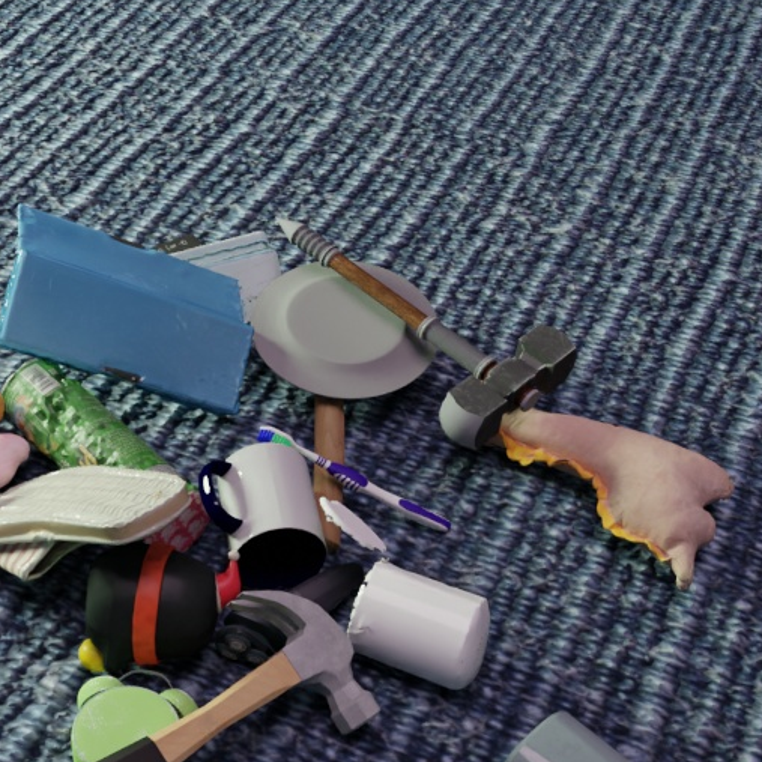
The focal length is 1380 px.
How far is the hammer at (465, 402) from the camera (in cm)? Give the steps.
Opposite edges: (280, 229), (577, 352)
Real size across the line of sight ≈ 29.8 cm
Apparent size = √((577 - 280)² + (352 - 229)²) = 321 px
Distance = focal length · real size / apparent size = 1380 · 29.8 / 321 = 128.1 cm
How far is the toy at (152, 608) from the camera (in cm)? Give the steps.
Opposite edges: (85, 608), (220, 608)
Real size across the line of sight ≈ 10.5 cm
Apparent size = 220 - 85 = 135 px
Distance = focal length · real size / apparent size = 1380 · 10.5 / 135 = 107.3 cm
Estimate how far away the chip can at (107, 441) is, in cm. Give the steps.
Opposite edges: (11, 374), (196, 537)
Real size across the line of sight ≈ 21.4 cm
Apparent size = √((196 - 11)² + (537 - 374)²) = 247 px
Distance = focal length · real size / apparent size = 1380 · 21.4 / 247 = 119.6 cm
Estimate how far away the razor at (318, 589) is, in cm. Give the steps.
Opposite edges: (215, 638), (363, 579)
Real size across the line of sight ≈ 12.9 cm
Apparent size = √((363 - 215)² + (638 - 579)²) = 159 px
Distance = focal length · real size / apparent size = 1380 · 12.9 / 159 = 112.0 cm
